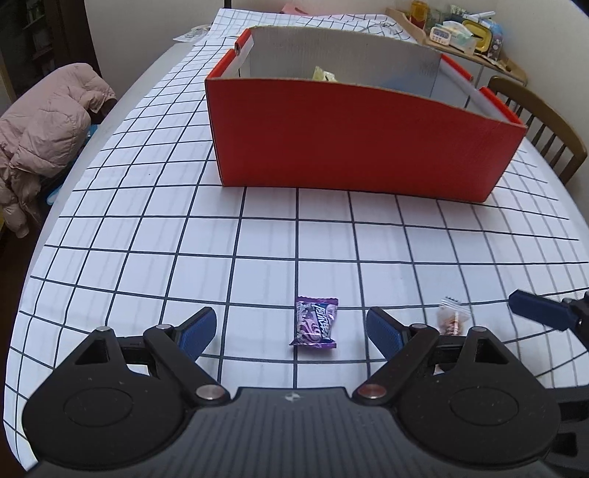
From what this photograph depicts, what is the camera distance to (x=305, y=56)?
0.31m

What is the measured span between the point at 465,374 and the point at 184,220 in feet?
0.73

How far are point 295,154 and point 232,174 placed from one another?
0.192ft

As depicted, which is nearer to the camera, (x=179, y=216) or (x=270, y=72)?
(x=179, y=216)

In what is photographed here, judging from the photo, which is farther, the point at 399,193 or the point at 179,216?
the point at 399,193

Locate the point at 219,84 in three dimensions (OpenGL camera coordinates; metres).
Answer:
(-0.049, 0.108, -0.159)

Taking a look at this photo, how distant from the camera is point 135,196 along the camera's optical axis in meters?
0.24

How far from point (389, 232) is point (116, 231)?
0.24 metres

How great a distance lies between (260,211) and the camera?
230mm

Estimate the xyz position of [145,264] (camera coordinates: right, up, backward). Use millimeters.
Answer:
(-116, -16, -196)

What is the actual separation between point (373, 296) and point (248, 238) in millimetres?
105

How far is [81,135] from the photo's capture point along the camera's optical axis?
638 millimetres

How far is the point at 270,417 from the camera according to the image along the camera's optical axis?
51 millimetres

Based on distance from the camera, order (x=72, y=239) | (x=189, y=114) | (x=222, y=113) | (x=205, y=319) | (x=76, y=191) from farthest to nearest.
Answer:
(x=189, y=114), (x=76, y=191), (x=72, y=239), (x=222, y=113), (x=205, y=319)

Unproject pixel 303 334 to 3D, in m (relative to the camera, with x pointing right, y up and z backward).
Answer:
(0.007, -0.056, -0.166)

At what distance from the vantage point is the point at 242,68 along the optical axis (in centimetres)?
27.2

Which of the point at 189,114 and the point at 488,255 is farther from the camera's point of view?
the point at 189,114

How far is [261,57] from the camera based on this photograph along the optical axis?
30.9 centimetres

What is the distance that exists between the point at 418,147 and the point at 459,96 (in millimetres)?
165

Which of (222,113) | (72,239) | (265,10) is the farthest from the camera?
(265,10)

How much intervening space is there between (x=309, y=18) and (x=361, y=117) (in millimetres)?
848

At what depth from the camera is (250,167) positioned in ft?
0.74

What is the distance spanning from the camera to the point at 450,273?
0.663ft
